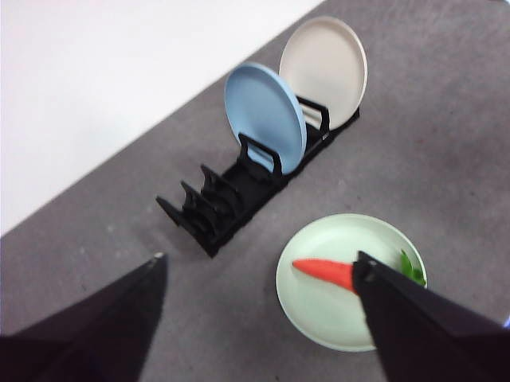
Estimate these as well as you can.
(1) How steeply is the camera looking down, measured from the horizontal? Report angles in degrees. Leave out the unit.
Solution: 49
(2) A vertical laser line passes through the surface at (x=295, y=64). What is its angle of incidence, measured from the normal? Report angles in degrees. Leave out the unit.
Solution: 52
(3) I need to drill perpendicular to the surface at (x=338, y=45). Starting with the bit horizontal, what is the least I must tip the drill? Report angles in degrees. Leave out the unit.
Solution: 22
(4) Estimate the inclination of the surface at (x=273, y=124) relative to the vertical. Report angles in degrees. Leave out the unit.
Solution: 21
